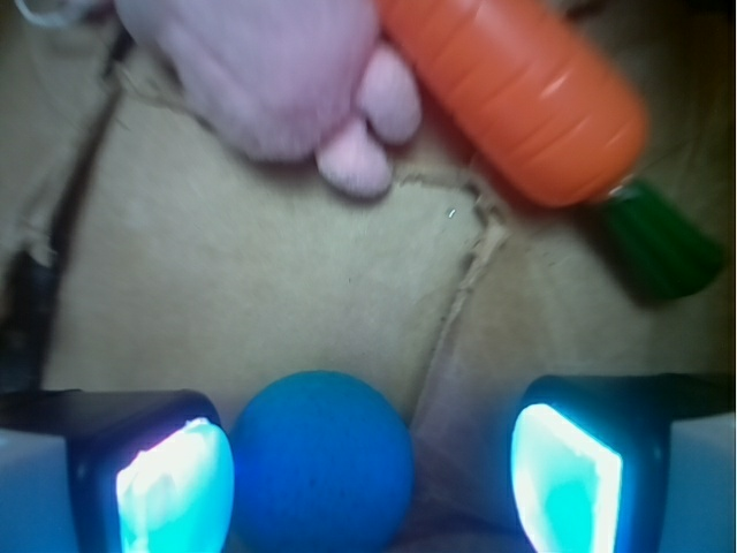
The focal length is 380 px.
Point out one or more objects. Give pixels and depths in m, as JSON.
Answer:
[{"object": "blue ball", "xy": [324, 460], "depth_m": 0.070}, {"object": "orange toy carrot", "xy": [518, 91], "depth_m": 0.069}, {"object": "pink plush toy", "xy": [264, 68], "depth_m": 0.070}]

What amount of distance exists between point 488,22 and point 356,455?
0.084m

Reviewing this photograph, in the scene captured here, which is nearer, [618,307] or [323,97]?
[323,97]

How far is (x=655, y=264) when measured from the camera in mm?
79

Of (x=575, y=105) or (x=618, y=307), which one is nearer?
(x=575, y=105)

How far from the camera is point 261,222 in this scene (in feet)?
0.326

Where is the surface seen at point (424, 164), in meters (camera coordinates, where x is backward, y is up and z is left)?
(-0.097, 0.030, -0.019)

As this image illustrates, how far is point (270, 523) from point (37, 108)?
0.403 feet

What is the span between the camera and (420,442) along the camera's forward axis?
97 millimetres

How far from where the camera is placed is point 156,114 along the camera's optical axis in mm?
99

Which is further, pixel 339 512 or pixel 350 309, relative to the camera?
pixel 350 309

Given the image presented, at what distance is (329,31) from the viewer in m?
0.070

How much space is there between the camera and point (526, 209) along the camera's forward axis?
0.312 feet

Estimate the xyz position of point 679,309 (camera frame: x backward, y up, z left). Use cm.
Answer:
(-9.4, -0.7, -8.7)

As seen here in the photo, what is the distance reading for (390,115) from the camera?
8.1 cm

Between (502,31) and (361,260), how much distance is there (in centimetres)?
5.8

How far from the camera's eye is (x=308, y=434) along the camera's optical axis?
71 mm

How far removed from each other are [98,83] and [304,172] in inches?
2.43
